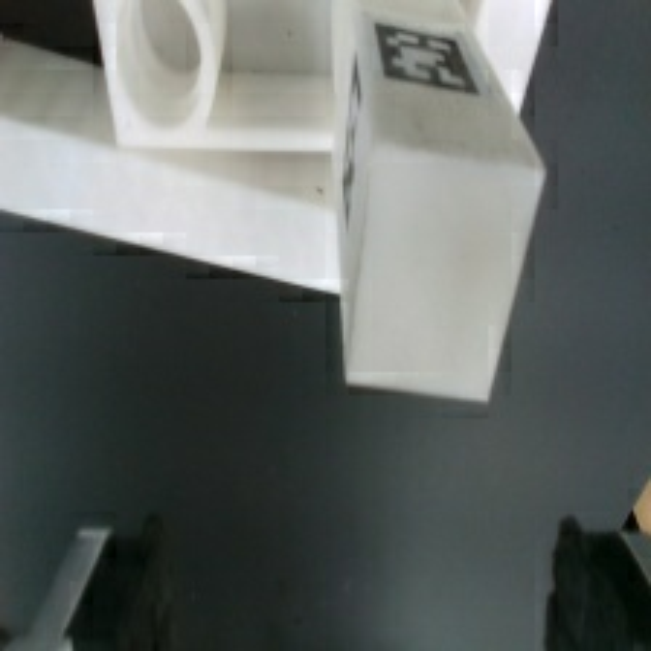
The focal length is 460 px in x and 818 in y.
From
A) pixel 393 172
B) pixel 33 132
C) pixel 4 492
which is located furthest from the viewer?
pixel 4 492

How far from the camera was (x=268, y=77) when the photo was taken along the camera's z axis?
0.564ft

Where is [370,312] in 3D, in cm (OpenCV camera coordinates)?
(0.8, -0.1, 9.2)

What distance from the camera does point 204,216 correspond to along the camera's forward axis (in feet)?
0.553

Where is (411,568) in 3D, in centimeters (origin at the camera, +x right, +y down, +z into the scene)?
(5.3, 9.1, 29.9)

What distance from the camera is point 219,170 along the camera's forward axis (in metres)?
0.164

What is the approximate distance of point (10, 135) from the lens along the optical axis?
6.14 inches

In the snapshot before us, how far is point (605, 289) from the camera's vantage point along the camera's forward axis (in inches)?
8.71

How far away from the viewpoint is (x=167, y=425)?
24.6 cm

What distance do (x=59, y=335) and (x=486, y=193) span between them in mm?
210

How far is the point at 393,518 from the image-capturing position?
28.0 centimetres

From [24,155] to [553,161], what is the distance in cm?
20.3

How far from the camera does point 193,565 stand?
0.290 metres

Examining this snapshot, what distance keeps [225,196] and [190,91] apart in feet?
0.075

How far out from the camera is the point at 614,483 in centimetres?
27.7

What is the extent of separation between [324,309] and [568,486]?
0.547 ft

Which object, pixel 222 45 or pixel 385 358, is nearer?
pixel 385 358

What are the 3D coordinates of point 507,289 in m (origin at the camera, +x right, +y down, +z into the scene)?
(0.035, -0.003, 0.090)

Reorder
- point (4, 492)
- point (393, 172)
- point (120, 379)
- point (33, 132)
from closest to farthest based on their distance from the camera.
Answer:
point (393, 172) → point (33, 132) → point (120, 379) → point (4, 492)

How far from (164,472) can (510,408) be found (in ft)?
0.629

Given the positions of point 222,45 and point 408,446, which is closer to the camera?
point 222,45
